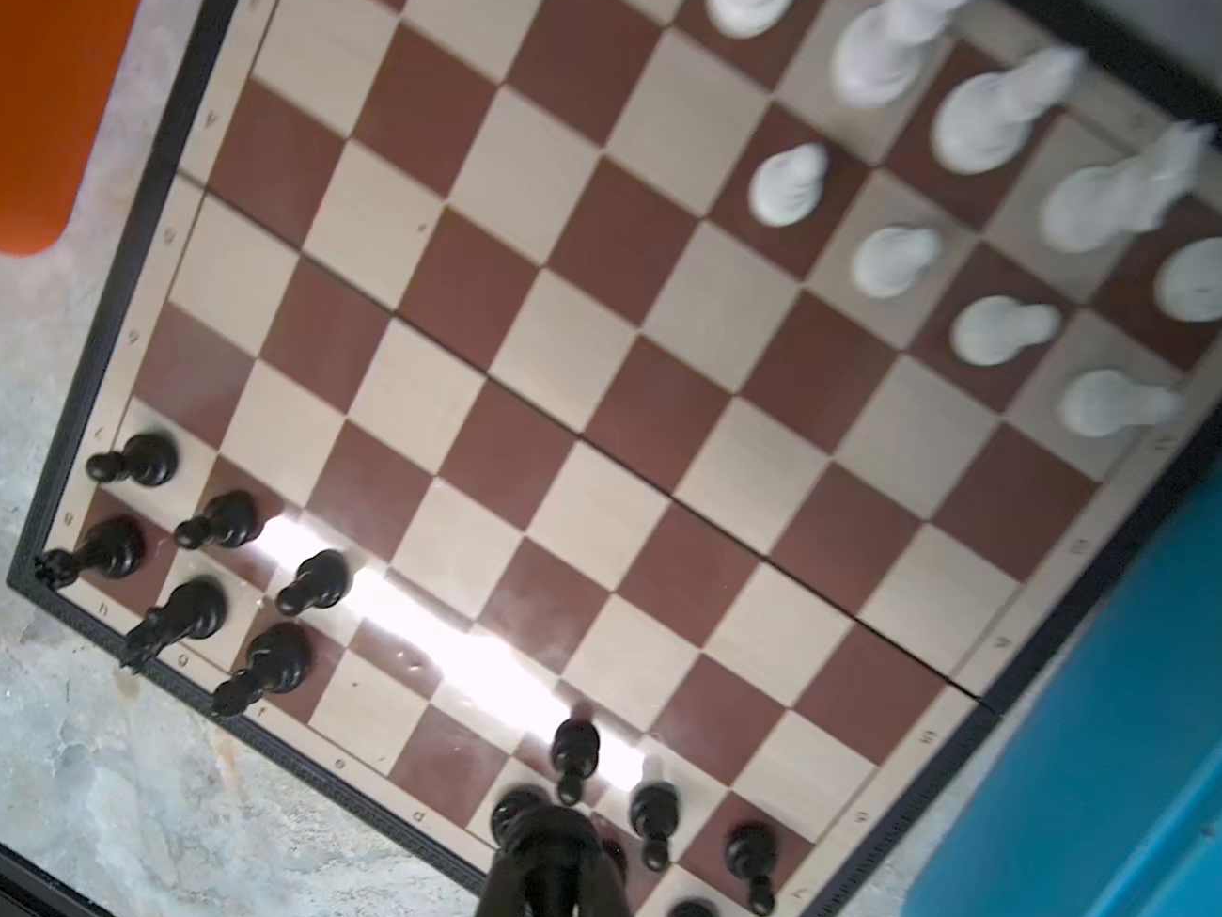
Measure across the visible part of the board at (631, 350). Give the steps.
Actual size ~ 28.5 cm
Edge pixels: (187, 56), (1065, 637)
Apparent size = sqrt((1065 - 187)**2 + (637 - 56)**2) = 1053 px
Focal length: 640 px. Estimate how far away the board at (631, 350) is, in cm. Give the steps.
Depth = focal length * actual size / apparent size = 640 * 28.5 / 1053 = 17.3 cm
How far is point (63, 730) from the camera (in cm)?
24.5
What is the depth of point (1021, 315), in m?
0.157
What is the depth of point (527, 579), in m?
0.192
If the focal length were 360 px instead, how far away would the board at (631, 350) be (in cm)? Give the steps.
Depth = focal length * actual size / apparent size = 360 * 28.5 / 1053 = 9.7 cm
